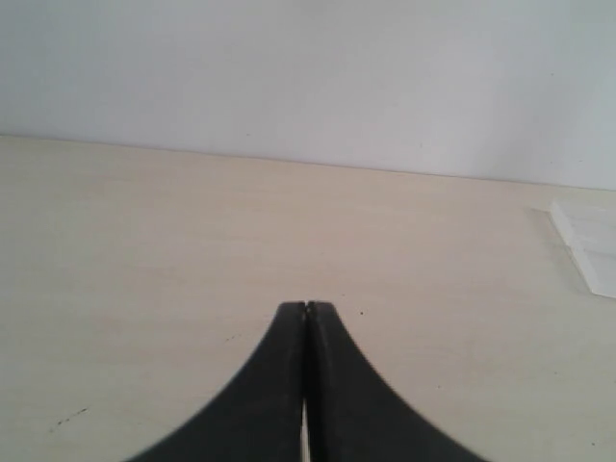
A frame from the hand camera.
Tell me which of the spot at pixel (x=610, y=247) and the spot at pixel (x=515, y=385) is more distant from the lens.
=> spot at pixel (x=610, y=247)
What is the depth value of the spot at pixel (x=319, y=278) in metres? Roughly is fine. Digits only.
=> 0.47
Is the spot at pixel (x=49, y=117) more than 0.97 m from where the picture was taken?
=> no
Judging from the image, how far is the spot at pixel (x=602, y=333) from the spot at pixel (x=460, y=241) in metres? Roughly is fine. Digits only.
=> 0.17
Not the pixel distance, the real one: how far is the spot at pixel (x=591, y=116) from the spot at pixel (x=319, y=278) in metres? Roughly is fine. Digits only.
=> 0.50
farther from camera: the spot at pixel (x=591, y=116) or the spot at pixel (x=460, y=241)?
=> spot at pixel (x=591, y=116)
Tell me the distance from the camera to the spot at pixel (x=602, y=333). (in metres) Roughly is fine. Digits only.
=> 0.44
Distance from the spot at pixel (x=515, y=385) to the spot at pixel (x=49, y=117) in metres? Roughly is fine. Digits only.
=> 0.64
